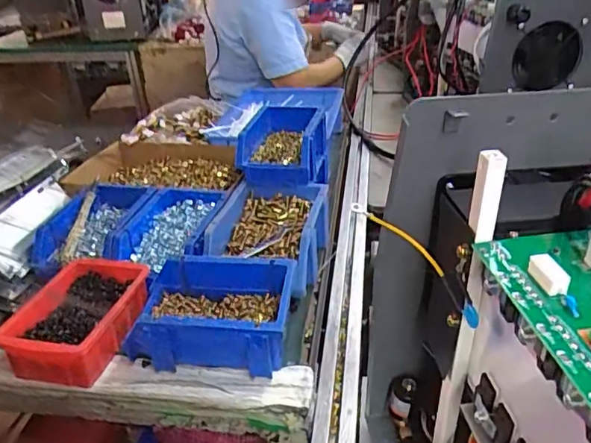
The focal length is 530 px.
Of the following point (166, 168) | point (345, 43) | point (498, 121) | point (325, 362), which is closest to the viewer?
point (498, 121)

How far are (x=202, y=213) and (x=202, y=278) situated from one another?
0.14 metres

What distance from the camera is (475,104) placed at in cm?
34.2

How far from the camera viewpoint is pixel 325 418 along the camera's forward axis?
0.51 metres

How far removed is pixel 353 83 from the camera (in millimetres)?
1408

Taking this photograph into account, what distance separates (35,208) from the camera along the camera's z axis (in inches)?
27.99

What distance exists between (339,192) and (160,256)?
371mm

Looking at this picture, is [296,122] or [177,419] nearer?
[177,419]

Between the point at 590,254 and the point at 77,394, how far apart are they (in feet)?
1.50

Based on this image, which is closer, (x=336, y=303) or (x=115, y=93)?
(x=336, y=303)

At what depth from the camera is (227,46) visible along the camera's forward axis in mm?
1338

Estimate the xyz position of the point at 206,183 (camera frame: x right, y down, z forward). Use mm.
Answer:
(-135, -58, 800)

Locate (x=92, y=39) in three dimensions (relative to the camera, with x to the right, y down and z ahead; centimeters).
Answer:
(-80.7, -72.7, 210.6)

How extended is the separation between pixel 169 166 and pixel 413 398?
21.86 inches

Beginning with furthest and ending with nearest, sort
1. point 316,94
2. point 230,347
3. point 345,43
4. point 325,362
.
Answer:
point 345,43, point 316,94, point 325,362, point 230,347

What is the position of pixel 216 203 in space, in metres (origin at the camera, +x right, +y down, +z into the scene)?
(-0.103, -0.024, 0.692)

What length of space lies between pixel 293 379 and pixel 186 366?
4.24 inches

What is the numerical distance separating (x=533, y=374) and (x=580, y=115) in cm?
25.8

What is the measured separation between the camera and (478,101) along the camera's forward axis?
342 mm

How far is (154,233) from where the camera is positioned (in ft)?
2.19

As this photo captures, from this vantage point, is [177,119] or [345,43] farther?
[345,43]

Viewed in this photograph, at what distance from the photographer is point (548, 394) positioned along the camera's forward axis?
488mm

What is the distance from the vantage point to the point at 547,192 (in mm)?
328
